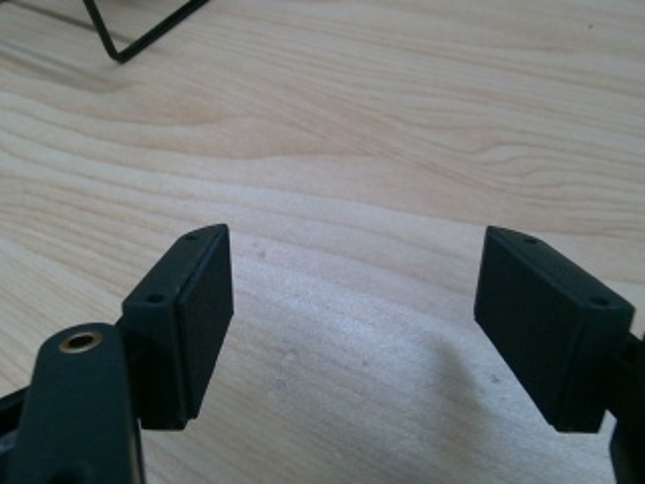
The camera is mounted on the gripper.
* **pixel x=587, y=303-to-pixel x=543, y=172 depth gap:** 0.083 m
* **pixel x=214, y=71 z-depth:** 0.193 m
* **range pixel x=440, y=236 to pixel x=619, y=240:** 0.055 m
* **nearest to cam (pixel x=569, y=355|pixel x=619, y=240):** pixel x=569, y=355
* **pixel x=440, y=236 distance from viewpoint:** 0.138 m
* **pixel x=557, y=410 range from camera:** 0.074 m
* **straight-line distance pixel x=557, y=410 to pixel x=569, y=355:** 0.010 m
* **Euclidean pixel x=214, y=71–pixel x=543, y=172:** 0.141 m
